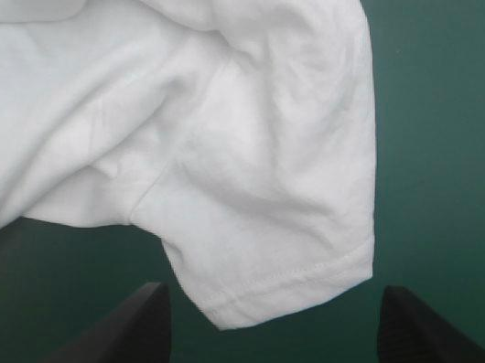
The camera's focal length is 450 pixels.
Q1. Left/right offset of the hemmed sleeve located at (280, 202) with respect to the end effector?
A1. right by 0.3 cm

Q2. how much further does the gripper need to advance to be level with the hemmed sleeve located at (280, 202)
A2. 8.7 cm

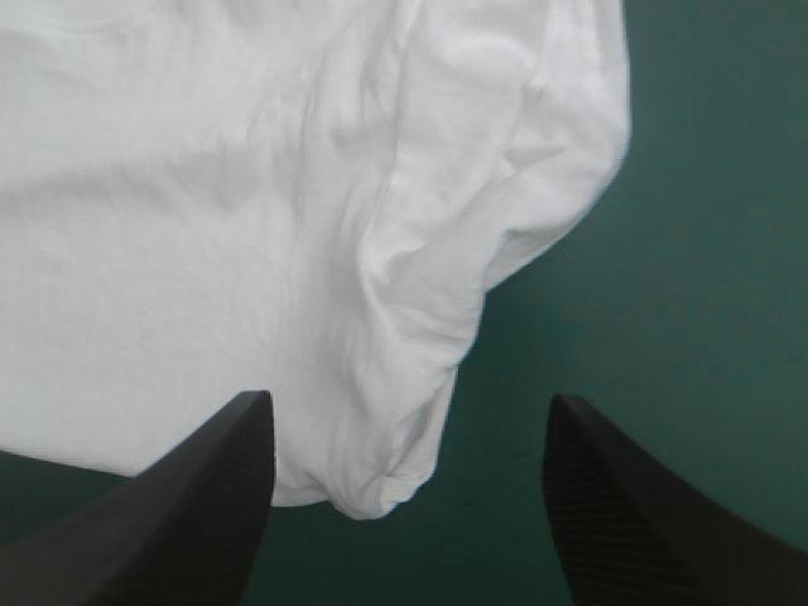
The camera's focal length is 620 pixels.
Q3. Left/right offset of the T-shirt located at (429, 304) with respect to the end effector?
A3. right by 0.9 cm

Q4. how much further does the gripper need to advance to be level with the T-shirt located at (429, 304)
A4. 12.3 cm

